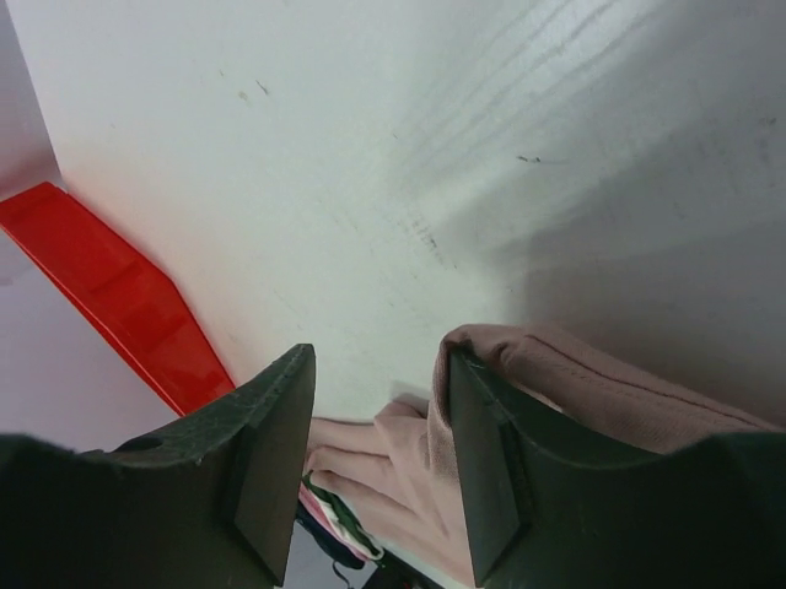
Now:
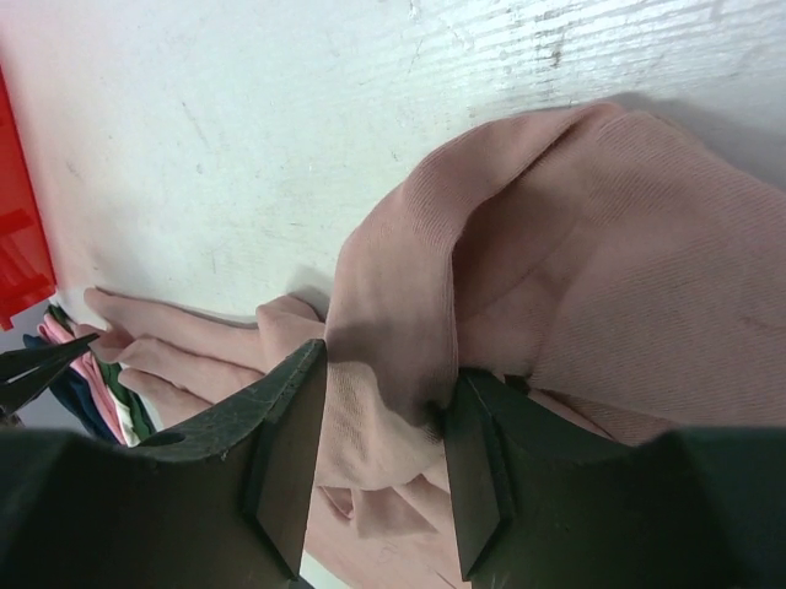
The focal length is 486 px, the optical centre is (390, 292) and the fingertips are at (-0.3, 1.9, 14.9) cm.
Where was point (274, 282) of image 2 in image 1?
[382, 392]
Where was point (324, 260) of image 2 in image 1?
[416, 375]
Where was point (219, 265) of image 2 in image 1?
[343, 384]
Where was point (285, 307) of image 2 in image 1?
[392, 412]
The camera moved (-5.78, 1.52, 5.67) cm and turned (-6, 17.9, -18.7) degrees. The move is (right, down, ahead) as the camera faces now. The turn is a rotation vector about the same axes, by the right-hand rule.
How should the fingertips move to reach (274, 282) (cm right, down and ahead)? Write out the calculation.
Match in image 1: (382, 392)
Lens distortion: small
With the camera's turn undone = (382, 392) rotated by (6, -17.9, 18.7) degrees = (202, 311)
Shift in x = 202 - 274 = -72 px
Pixels from centre = 202 - 390 = -188 px
Depth = (focal length * move right - pixels from centre * move ahead) / shift = (486 * (-5.78) - (-188) * 5.67) / (-72) = (-2809.08 - (-1065.96)) / (-72) = -1743.12 / (-72) = 24.2 cm
Right of the camera = (x - centre x) * depth / focal length = (274 - 390) * 24.2 / 486 = -5.8 cm
Down from the camera = (y - centre y) * depth / focal length = (282 - 292) * 24.2 / 486 = -0.5 cm
From the fingertips = (right, down, depth) - fingertips = (-5.8, -0.5, 24.2) - (-0.3, 1.9, 14.9) = (-5.5, -2.4, 9.3) cm
Would the fingertips close on that exact spot? no
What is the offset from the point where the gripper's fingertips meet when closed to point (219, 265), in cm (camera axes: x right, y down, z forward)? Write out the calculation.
Match in image 1: (343, 384)
Lens distortion: small
With the camera's turn undone = (343, 384) rotated by (6, -17.9, 18.7) degrees = (162, 291)
Shift in x = 162 - 219 = -57 px
Pixels from centre = 162 - 390 = -228 px
Depth = (focal length * move right - pixels from centre * move ahead) / shift = (486 * (-5.78) - (-228) * 5.67) / (-57) = (-2809.08 - (-1292.76)) / (-57) = -1516.32 / (-57) = 26.6 cm
Right of the camera = (x - centre x) * depth / focal length = (219 - 390) * 26.6 / 486 = -9.4 cm
Down from the camera = (y - centre y) * depth / focal length = (265 - 292) * 26.6 / 486 = -1.5 cm
From the fingertips = (right, down, depth) - fingertips = (-9.4, -1.5, 26.6) - (-0.3, 1.9, 14.9) = (-9.1, -3.4, 11.7) cm
Would the fingertips close on that exact spot? no
